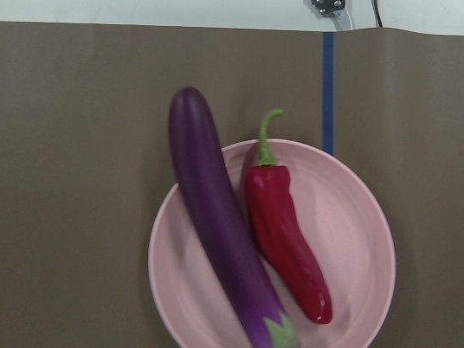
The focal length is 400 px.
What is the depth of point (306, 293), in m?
0.311
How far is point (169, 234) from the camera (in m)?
0.337
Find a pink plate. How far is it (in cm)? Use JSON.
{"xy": [342, 222], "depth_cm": 35.1}
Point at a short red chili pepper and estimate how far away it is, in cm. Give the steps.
Pixel: (280, 241)
Opposite edges: (258, 138), (304, 313)
Apparent span = sqrt((304 - 258)**2 + (313 - 138)**2) = 181 px
Real span ~ 14.4 cm
Distance from the camera = focal length * real span / apparent span = 400 * 14.4 / 181 = 31.8 cm
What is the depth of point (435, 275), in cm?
34.8
